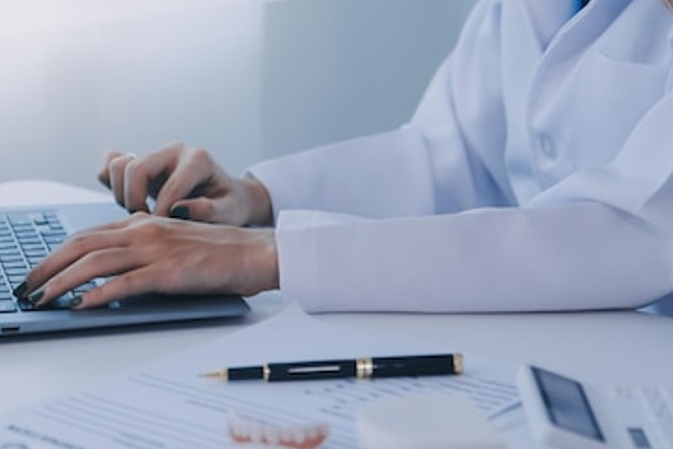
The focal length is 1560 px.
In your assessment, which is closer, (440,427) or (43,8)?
(440,427)

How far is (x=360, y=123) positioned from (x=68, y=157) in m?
0.76

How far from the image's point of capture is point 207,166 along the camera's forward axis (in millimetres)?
1403

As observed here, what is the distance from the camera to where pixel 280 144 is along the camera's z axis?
2.96 m

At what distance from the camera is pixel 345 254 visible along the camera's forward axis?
1.15 metres

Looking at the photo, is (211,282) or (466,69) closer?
(211,282)

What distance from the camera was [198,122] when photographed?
108 inches

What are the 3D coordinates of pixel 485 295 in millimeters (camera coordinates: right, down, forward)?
(111, 53, 1156)

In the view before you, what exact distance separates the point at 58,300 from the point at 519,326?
13.2 inches

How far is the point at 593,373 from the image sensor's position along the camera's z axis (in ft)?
3.38

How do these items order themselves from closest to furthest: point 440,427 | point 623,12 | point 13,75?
point 440,427 < point 623,12 < point 13,75

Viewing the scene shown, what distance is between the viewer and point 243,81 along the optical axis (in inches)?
110

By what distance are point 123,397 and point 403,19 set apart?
219cm

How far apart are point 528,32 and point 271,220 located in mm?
306

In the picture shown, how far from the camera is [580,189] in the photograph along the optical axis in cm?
119

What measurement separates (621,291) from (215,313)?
0.99 ft

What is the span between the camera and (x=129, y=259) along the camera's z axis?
114cm

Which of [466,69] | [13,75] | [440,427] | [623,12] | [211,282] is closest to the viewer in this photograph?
[440,427]

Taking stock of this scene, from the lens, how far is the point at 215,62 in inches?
107

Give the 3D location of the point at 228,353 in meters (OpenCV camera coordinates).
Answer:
(-0.07, 0.09, 1.04)

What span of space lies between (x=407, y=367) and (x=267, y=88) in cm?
197

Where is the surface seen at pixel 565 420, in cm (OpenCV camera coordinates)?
(13, 11, 86)

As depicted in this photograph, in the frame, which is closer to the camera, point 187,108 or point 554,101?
point 554,101
